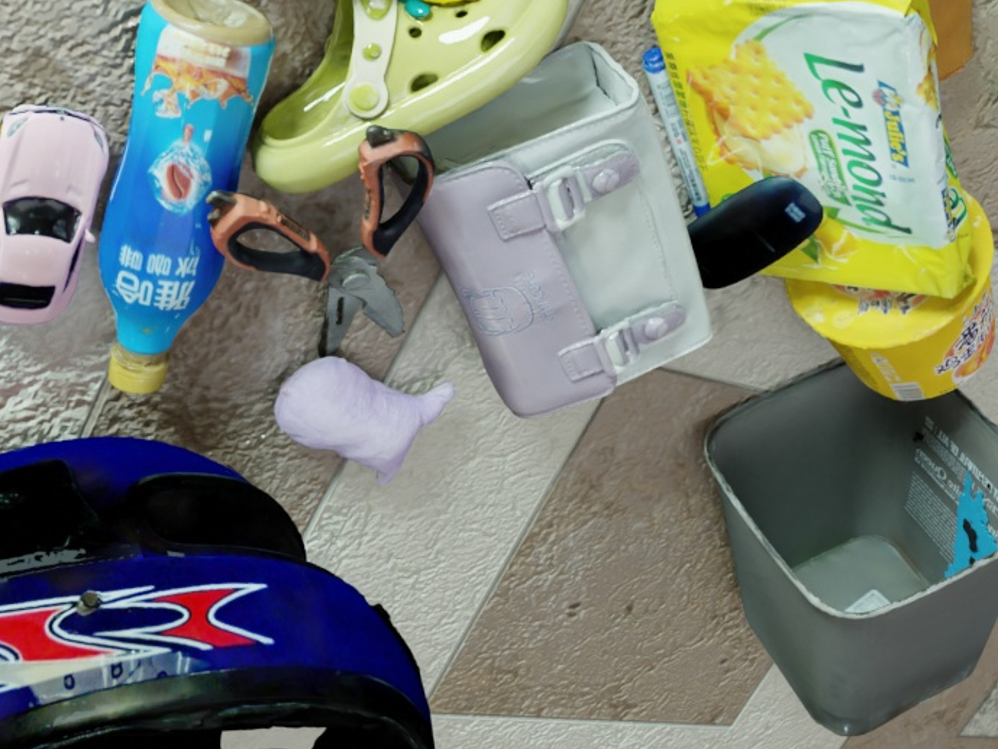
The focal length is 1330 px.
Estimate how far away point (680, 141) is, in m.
0.831
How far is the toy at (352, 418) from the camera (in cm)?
82.1
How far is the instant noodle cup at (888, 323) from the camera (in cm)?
91.6
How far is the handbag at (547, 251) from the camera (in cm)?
79.0
